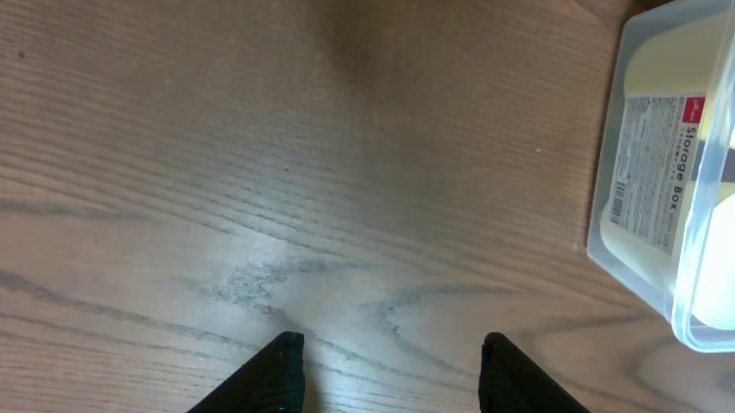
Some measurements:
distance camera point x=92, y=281 0.261 meters.
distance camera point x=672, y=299 0.198 meters.
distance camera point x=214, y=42 0.235 meters.
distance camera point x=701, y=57 0.189 meters.
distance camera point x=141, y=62 0.234 meters.
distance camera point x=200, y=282 0.269 meters.
